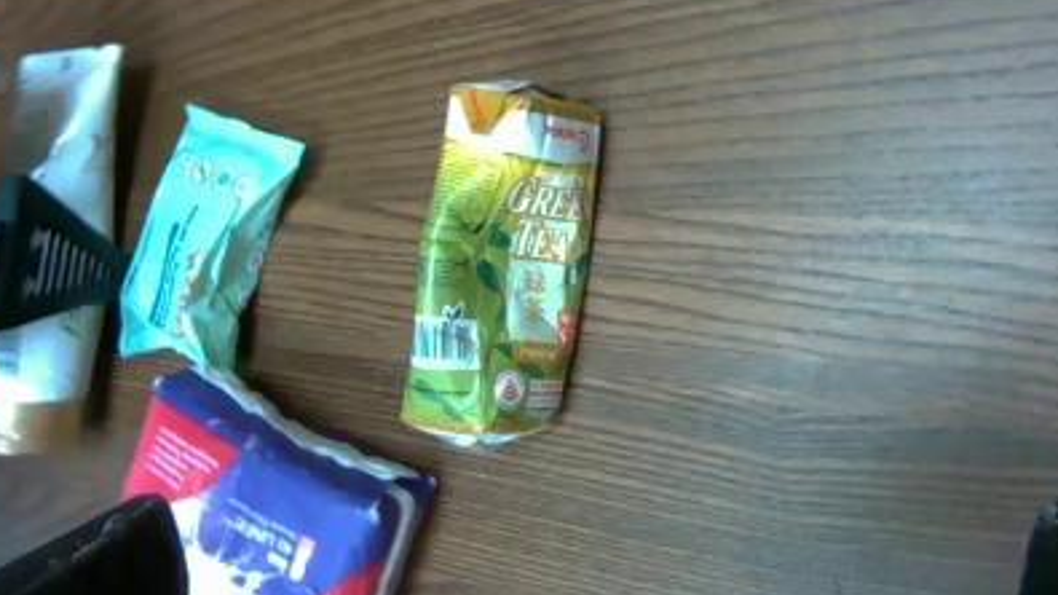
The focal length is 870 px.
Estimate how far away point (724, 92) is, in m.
0.35
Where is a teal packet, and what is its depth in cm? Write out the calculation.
Location: (226, 178)
Edges: (146, 226), (261, 263)
Apparent size = √((261 − 146)² + (263 − 226)²) = 121 px
Physical size ≈ 5.9 cm
Depth = focal length × physical size ÷ apparent size = 870 × 5.9 ÷ 121 = 42.4 cm
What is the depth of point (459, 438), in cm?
32.8
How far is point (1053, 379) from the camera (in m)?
0.29
